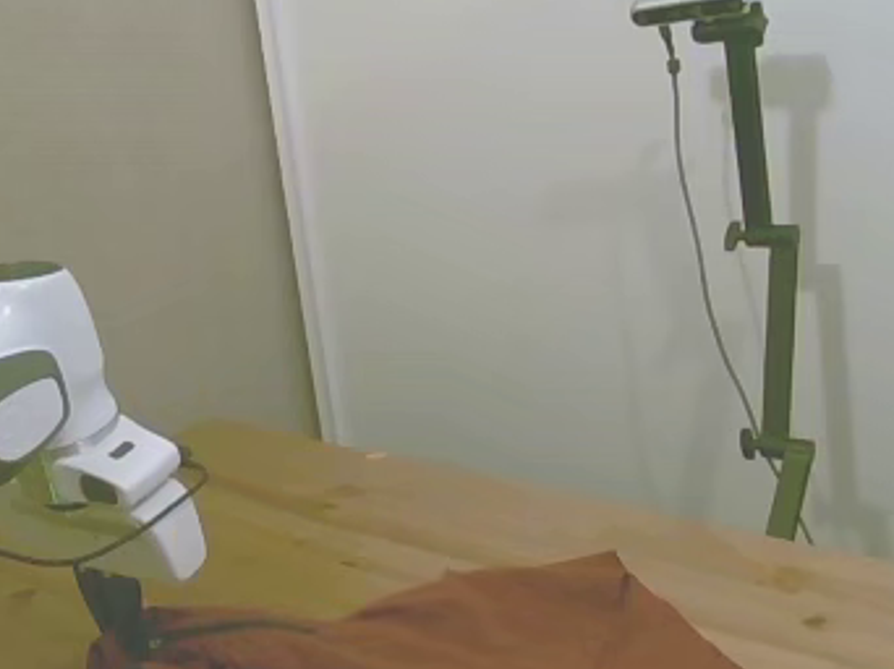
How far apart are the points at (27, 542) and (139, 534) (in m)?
0.133
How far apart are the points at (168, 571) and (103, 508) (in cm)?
6.8
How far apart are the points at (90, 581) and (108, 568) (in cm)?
3.2
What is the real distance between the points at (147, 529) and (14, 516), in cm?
15.7
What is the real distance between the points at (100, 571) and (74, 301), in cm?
23.4
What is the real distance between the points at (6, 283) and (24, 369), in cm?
6.6
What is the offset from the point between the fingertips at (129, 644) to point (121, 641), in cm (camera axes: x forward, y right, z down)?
-1.6, -0.3, -0.8
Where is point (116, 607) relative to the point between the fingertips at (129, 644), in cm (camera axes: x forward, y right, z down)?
-3.3, -0.3, -4.1
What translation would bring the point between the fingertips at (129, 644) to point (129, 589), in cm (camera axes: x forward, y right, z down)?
-3.5, 0.8, -5.6
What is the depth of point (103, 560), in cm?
81.1
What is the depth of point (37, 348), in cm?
71.2
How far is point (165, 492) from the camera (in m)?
0.772
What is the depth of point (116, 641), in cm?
86.4
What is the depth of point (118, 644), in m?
0.867
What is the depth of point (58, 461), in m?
0.757
